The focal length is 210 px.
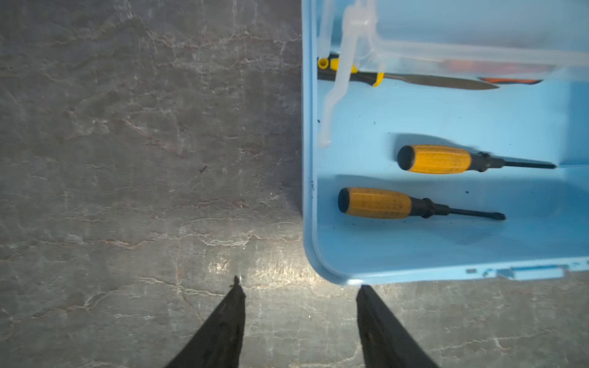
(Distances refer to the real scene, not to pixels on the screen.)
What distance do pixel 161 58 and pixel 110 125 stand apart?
0.198 feet

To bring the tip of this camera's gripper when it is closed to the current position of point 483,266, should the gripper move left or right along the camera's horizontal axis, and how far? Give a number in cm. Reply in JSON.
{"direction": "right", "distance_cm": 10.4}

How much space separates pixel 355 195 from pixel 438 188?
86 millimetres

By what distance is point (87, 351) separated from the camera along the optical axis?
162mm

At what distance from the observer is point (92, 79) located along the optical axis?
0.151 m

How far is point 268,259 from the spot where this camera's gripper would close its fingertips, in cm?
8.1

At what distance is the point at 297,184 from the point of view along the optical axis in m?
0.171

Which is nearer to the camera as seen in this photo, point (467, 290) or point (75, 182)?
point (75, 182)

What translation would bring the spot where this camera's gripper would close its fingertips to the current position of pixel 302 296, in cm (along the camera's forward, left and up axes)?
(8.2, -0.6, -4.2)

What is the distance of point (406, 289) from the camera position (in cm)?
18.8

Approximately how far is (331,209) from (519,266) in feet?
0.381

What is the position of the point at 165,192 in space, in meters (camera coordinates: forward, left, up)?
(0.161, 0.102, -0.008)

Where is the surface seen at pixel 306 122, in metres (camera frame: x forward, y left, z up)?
(0.097, -0.005, 0.026)

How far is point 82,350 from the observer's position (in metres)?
0.161

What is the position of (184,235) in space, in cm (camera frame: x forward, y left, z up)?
(16.4, 8.9, -4.0)

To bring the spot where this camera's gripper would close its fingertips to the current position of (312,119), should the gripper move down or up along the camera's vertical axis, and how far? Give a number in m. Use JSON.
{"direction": "up", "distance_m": 0.078}

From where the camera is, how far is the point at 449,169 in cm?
16.7

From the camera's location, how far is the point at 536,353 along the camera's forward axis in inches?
8.20

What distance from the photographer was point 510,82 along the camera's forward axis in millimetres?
188

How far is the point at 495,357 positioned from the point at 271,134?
297 mm

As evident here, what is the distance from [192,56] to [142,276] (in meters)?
0.165

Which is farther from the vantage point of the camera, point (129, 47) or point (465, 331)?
point (465, 331)

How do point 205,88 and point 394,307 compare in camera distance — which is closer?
point 205,88

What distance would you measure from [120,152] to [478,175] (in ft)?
0.992

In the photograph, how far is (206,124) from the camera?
16.1cm
